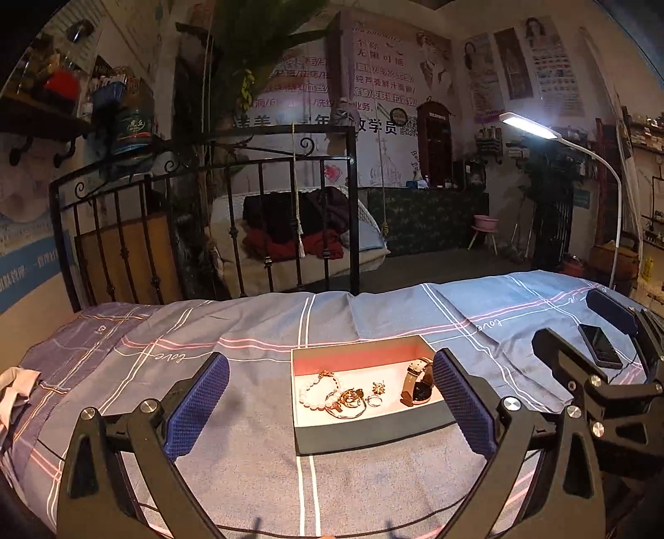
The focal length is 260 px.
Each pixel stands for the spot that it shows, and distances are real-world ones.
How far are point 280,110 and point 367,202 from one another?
1.377 m

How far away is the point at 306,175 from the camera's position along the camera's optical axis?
2.555 m

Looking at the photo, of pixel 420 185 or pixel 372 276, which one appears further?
pixel 420 185

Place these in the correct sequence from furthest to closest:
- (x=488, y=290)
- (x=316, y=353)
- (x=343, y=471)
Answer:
(x=488, y=290) → (x=316, y=353) → (x=343, y=471)

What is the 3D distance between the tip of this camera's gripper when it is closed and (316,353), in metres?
0.238

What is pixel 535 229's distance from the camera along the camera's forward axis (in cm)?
215.3

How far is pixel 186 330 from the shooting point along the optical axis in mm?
460

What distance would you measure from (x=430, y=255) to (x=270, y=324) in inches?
100.23

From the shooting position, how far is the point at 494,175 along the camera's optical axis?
8.977 ft

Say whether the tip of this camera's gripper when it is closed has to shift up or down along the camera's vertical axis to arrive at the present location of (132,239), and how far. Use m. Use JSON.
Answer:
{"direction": "up", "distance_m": 0.183}

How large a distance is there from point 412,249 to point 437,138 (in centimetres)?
159.6

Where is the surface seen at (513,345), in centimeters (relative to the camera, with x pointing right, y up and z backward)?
(32.4, -11.8, -35.9)

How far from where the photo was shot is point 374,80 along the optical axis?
2.385 metres

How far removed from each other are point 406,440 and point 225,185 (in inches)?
83.71

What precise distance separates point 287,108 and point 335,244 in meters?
1.815

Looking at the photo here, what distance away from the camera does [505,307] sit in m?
0.495

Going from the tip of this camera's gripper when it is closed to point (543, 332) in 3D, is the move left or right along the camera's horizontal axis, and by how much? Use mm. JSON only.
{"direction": "right", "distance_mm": 114}

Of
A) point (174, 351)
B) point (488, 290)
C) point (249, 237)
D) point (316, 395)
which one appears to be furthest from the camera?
point (249, 237)

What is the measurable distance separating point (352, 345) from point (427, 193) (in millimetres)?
2688

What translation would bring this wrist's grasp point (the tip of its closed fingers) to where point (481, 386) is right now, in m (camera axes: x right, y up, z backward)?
(0.055, -0.004, 0.054)

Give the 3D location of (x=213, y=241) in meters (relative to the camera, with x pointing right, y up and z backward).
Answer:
(-0.681, 0.221, -1.353)

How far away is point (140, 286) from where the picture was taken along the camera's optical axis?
0.785 m

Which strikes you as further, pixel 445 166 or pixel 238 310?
pixel 445 166

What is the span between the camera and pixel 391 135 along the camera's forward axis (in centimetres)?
268.8

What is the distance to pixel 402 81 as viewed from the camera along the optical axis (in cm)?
247.7

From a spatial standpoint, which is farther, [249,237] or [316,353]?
[249,237]

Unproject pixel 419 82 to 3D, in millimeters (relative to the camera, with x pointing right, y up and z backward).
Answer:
(1190, 2671, -2537)
